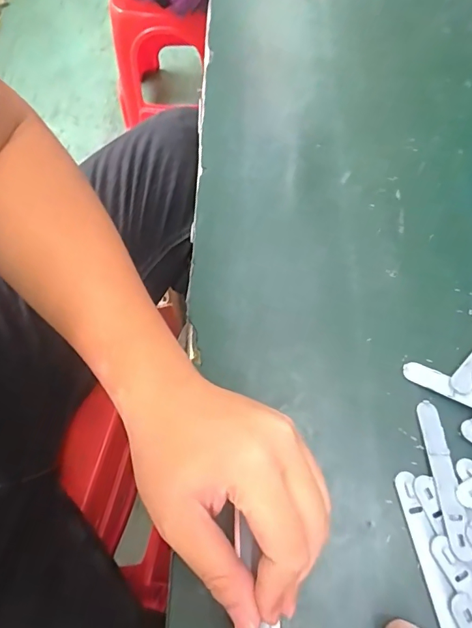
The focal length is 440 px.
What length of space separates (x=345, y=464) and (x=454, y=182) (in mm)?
270

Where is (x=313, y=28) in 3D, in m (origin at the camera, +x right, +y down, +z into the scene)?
(0.090, -0.333, 0.498)

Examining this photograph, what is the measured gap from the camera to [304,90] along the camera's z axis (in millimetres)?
453

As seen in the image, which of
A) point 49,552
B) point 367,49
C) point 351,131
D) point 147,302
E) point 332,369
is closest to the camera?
point 147,302

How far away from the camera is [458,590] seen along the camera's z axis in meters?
0.27

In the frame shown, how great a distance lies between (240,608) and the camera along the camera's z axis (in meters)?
0.23

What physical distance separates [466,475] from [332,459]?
0.09 metres

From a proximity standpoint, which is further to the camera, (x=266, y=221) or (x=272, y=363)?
(x=266, y=221)

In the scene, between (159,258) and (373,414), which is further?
(159,258)

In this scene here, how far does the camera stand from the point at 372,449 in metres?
0.31

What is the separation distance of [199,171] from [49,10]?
180.6 centimetres

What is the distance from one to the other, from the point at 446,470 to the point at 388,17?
49.0cm

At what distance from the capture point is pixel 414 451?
0.31 m

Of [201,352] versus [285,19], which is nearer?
[201,352]

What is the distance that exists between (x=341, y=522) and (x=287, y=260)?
0.652 feet

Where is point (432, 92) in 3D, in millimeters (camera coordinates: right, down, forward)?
(201, -227, 441)

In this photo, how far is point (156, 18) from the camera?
41.59 inches

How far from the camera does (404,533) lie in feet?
0.94

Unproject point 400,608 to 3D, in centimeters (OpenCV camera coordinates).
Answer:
(9.8, 17.4, 27.4)

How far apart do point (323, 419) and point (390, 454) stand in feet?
0.16

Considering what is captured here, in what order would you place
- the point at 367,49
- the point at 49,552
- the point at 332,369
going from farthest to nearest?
1. the point at 367,49
2. the point at 49,552
3. the point at 332,369

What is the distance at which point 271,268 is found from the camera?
37.1 cm

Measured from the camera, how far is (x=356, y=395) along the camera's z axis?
12.79 inches
